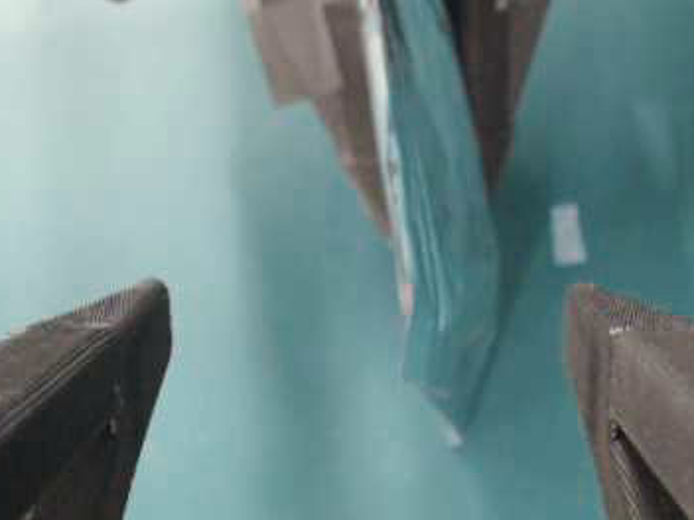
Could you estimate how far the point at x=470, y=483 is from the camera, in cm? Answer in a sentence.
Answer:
In this image, the depth of the point at x=470, y=483 is roughly 37.1 centimeters.
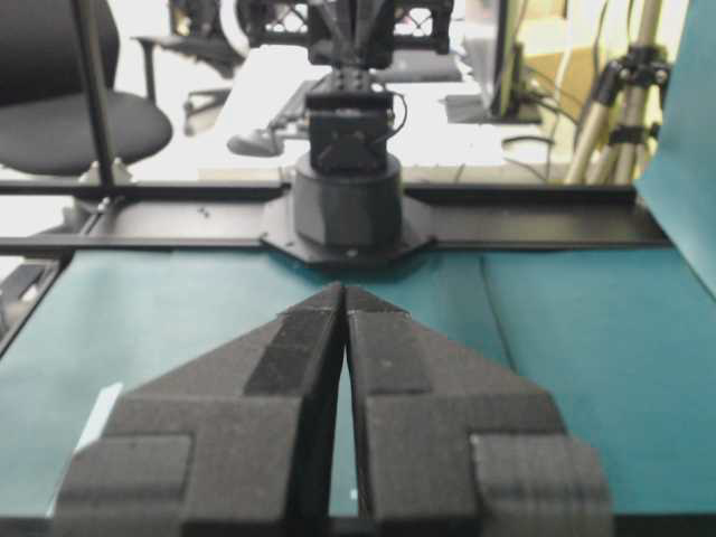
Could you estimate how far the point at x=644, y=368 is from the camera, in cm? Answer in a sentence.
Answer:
In this image, the depth of the point at x=644, y=368 is roughly 63.2 centimeters.
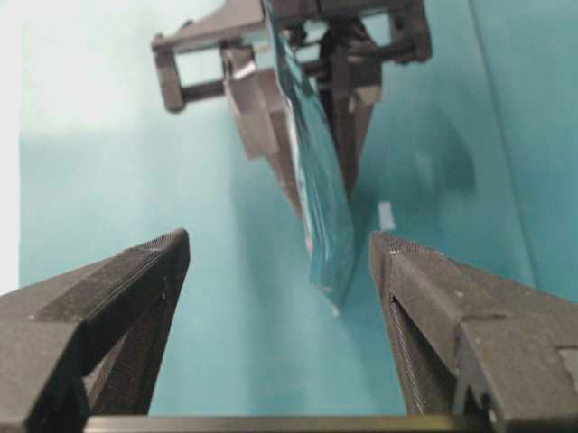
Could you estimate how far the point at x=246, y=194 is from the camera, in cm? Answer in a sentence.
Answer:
In this image, the depth of the point at x=246, y=194 is roughly 39.5 centimeters.
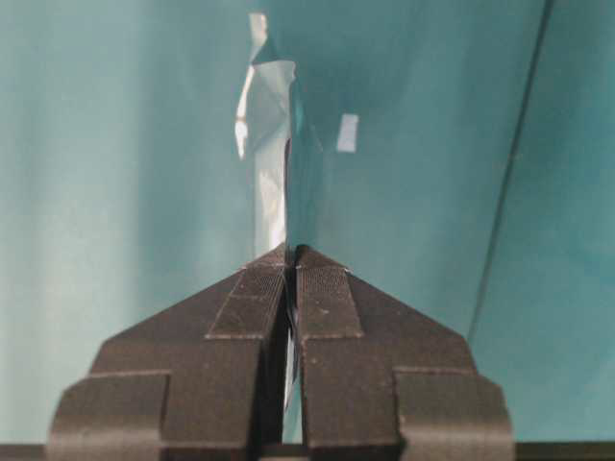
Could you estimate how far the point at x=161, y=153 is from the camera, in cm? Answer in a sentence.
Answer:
In this image, the depth of the point at x=161, y=153 is roughly 30.1 centimeters.
